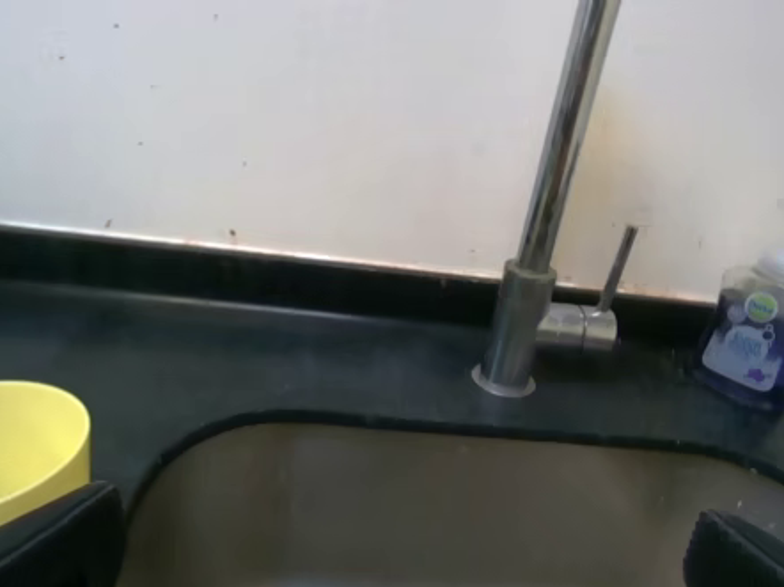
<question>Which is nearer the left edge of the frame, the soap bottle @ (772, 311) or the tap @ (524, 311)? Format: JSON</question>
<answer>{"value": "the tap"}</answer>
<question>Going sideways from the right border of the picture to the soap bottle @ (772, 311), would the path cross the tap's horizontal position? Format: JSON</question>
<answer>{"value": "no"}</answer>
